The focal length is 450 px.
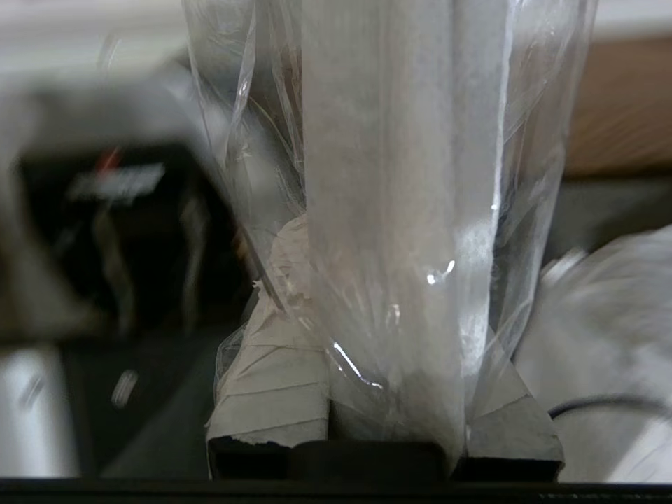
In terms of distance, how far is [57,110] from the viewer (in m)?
0.559

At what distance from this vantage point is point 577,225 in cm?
66.4

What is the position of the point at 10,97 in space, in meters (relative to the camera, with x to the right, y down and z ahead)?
(-0.411, -0.195, 0.548)

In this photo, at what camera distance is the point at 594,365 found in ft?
1.822

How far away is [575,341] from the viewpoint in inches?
23.10

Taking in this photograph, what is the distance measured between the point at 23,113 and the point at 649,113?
0.933 metres

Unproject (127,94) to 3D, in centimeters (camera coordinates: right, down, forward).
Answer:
(-26.3, -19.9, 55.8)

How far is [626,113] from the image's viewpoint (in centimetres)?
74.4

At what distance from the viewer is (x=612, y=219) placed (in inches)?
26.27

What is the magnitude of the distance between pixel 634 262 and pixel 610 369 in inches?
5.16

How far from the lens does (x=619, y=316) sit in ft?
1.740

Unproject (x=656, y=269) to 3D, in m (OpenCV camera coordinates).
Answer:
(0.377, 0.020, 0.536)

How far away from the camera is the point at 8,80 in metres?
0.541

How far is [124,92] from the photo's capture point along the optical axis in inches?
21.91

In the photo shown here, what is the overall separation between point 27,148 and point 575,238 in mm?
758

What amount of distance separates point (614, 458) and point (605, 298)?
0.193 m
